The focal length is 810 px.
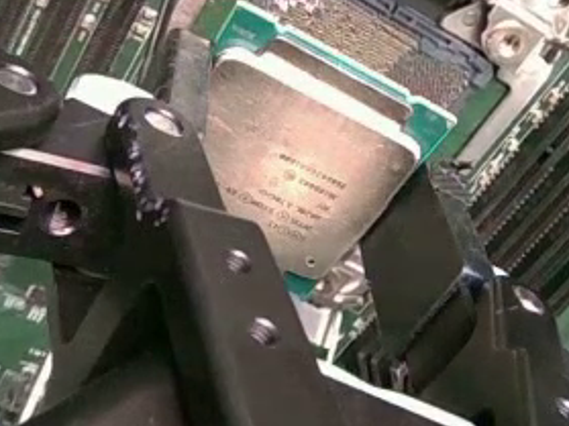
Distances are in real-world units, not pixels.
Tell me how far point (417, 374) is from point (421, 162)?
0.135 ft

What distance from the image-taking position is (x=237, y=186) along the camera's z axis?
14.9cm

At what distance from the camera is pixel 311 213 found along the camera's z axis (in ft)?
0.503

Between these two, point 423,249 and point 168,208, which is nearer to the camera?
point 168,208

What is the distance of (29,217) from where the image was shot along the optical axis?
3.98 inches

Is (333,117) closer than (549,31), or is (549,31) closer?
(333,117)

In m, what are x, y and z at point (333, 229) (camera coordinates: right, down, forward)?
(0.009, 0.003, 0.156)

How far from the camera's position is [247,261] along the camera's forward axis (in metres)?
0.088

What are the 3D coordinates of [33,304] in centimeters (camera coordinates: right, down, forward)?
(-6.4, 2.3, 20.5)

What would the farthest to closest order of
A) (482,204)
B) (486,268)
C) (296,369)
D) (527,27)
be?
(482,204), (527,27), (486,268), (296,369)

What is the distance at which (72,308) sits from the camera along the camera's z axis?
107 mm

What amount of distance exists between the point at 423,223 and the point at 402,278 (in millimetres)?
10

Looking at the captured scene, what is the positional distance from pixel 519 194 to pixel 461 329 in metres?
0.074

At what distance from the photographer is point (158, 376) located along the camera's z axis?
3.02 inches

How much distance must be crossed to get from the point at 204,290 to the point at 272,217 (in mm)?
74

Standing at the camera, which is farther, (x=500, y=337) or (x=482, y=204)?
(x=482, y=204)

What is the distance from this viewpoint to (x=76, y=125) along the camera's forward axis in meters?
0.109

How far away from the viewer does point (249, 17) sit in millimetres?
134

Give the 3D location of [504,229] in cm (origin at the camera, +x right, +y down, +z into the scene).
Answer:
(5.2, 0.4, 19.3)

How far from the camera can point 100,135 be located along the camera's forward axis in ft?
0.360

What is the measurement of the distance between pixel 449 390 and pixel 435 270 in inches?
0.96

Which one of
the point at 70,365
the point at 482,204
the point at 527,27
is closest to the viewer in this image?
the point at 70,365
